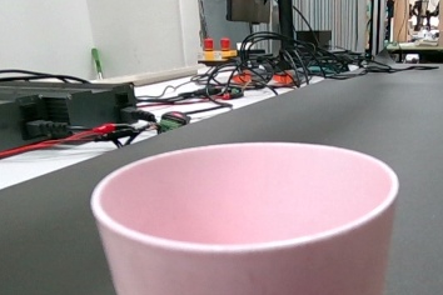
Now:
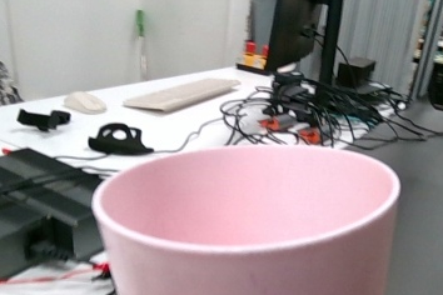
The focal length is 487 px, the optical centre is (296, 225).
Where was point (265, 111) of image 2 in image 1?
[235, 70]
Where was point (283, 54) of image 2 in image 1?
[242, 8]
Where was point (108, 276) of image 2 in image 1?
[110, 142]
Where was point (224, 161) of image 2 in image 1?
moved
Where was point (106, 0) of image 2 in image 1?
[60, 41]
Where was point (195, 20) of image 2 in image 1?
[150, 46]
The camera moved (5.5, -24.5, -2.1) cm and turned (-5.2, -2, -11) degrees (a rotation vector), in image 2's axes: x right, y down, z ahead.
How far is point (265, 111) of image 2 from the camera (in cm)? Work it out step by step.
In image 1: (235, 70)
Lens distortion: small
Without the rotation = (235, 70) rotated by (5.2, 2, 11) degrees = (286, 13)
Shift in y = 13 - 111 = -98 px
Pixels from centre = 13 - 225 = -212 px
Depth = (focal length * move down - pixels from centre * move ahead) / shift = (487 * (-24.5) - (-212) * (-2.1)) / (-98) = (-11931.5 - 445.2) / (-98) = -12376.7 / (-98) = 126.3 cm
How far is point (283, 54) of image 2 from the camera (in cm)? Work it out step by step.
In image 1: (242, 8)
Lens distortion: small
Without the rotation = (242, 8) rotated by (5.2, 2, 11) degrees = (306, -52)
Shift in y = -52 - 54 = -106 px
Pixels from centre = -52 - 225 = -277 px
Depth = (focal length * move down - pixels from centre * move ahead) / shift = (487 * (-24.5) - (-277) * (-2.1)) / (-106) = (-11931.5 - 581.7) / (-106) = -12513.2 / (-106) = 118.0 cm
